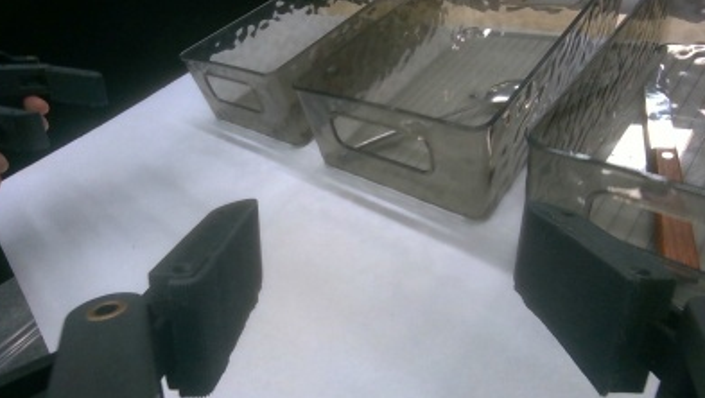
### I need the depth offset of pixel [264, 198] relative to pixel [598, 337], please.
(A) 25 centimetres
(B) 12 centimetres
(A)

### need distance pixel [490, 70] to pixel [264, 198]
(A) 25 centimetres
(B) 12 centimetres
(C) 6 centimetres
(D) 3 centimetres
(A)

### What is the depth value of pixel [637, 11]?
(A) 95 centimetres
(B) 49 centimetres
(C) 25 centimetres
(C)

### What's the spatial distance between pixel [18, 201] and pixel [630, 61]?
(A) 31 centimetres
(B) 58 centimetres
(C) 17 centimetres
(D) 109 centimetres
(B)

### distance camera pixel [18, 201]
(A) 41 centimetres
(B) 10 centimetres
(C) 5 centimetres
(D) 20 centimetres
(A)

